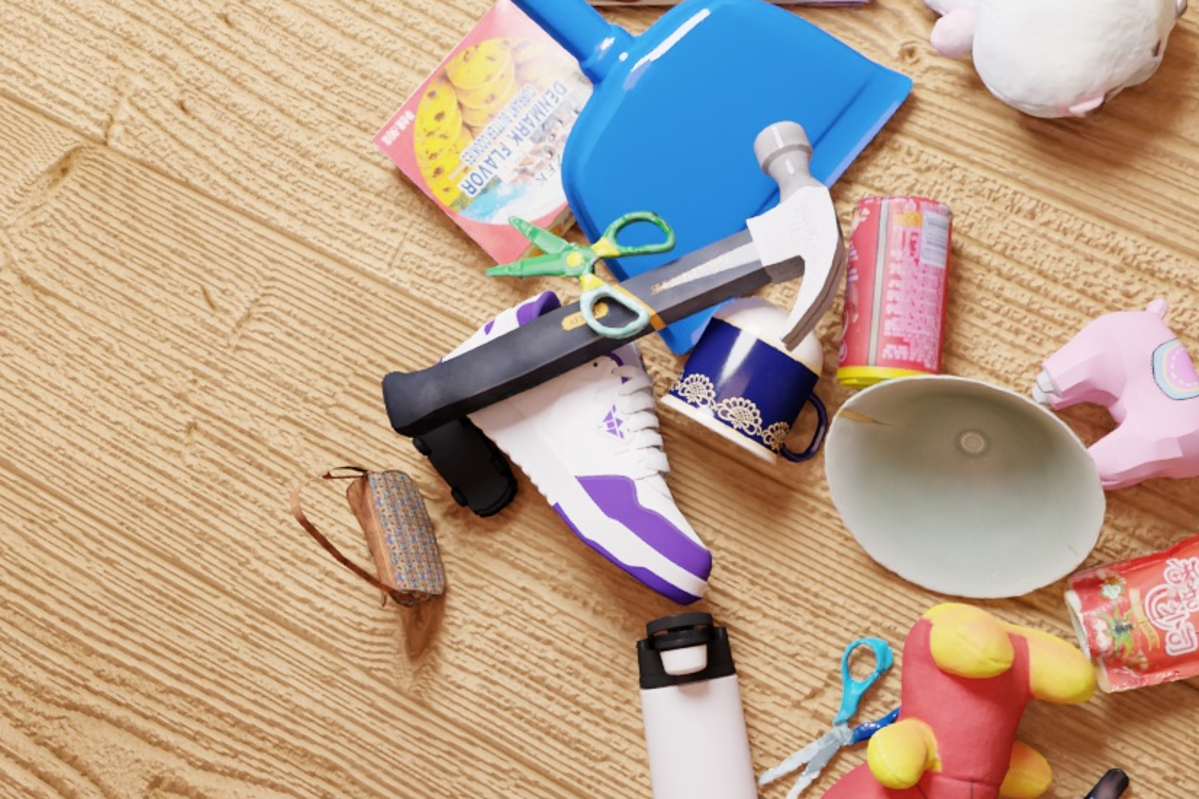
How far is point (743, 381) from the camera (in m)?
0.829
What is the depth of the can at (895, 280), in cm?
86.4
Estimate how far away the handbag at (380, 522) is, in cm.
84.3
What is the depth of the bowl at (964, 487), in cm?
83.8
